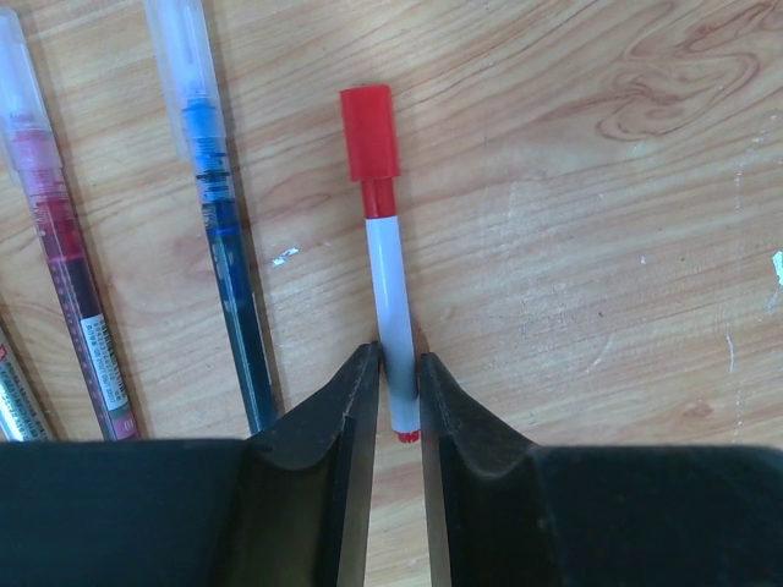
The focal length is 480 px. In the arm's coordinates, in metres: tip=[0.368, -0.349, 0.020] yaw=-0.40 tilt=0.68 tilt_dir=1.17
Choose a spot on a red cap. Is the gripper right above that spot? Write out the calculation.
Red cap: at (368, 110)
Where the gripper would land: (396, 357)
Gap right in the image ≈ -0.008 m
Gap up in the image ≈ 0.070 m
Image right, in the arm's axes = (cos(yaw), sin(yaw)) = (cos(-0.40), sin(-0.40)) = (0.921, -0.389)
Image up, in the arm's axes = (-sin(yaw), cos(yaw)) = (0.389, 0.921)
Move = gap right × image right + gap up × image up = -0.008 × (0.921, -0.389) + 0.070 × (0.389, 0.921) = (0.020, 0.068) m
Goal = tip + move = (0.368, -0.349) + (0.020, 0.068) = (0.388, -0.281) m
Distance to move = √(0.020² + 0.068²) = 0.071 m
Lined up (within 0.02 m)? 0.071 ≥ 0.02, so no
